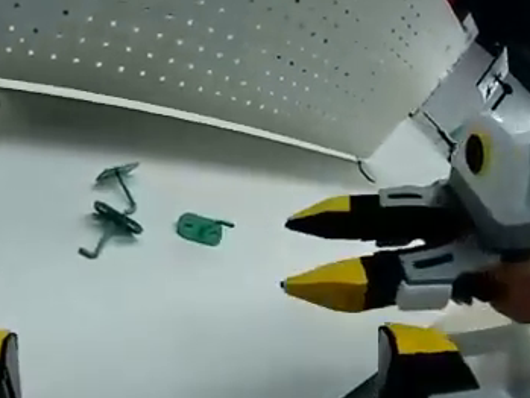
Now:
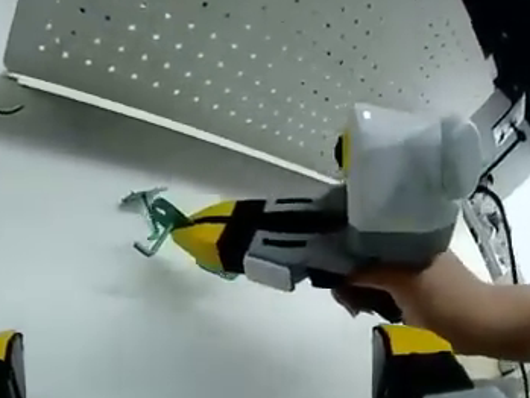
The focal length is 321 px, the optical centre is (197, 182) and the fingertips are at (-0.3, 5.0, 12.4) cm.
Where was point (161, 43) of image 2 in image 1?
[120, 29]
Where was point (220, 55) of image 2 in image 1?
[186, 36]
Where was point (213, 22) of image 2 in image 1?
[177, 6]
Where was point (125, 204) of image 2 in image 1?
[99, 183]
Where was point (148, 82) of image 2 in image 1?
[113, 68]
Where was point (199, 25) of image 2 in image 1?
[163, 10]
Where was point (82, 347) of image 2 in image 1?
[71, 329]
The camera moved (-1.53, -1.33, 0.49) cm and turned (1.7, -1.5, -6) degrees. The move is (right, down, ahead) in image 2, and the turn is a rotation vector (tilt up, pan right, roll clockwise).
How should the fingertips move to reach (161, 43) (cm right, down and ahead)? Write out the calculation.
In image 1: (120, 29)
Lens distortion: too large to triangulate
Estimated depth ≈ 29.7 cm
Right of the camera ≈ -3.5 cm
Down from the camera ≈ -13.9 cm
Offset = (right, down, depth) − fingertips = (-3.5, -13.9, 29.7) − (-0.3, 5.0, 12.4) = (-3.2, -18.9, 17.3) cm
Between the fingers? no
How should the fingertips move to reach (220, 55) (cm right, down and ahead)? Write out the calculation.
In image 1: (186, 36)
Lens distortion: too large to triangulate
Estimated depth ≈ 31.9 cm
Right of the camera ≈ 2.5 cm
Down from the camera ≈ -13.4 cm
Offset = (right, down, depth) − fingertips = (2.5, -13.4, 31.9) − (-0.3, 5.0, 12.4) = (2.8, -18.4, 19.5) cm
Between the fingers? no
